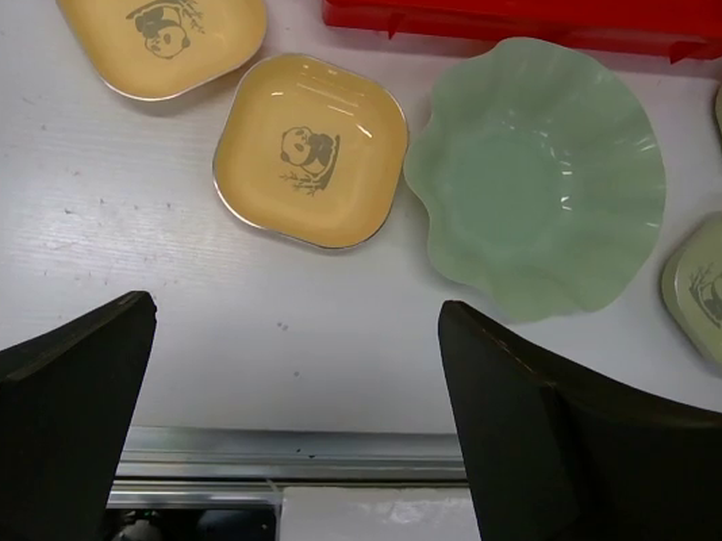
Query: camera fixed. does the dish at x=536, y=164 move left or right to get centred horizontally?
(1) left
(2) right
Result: 1
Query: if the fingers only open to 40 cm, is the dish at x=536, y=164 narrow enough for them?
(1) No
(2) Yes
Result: 2
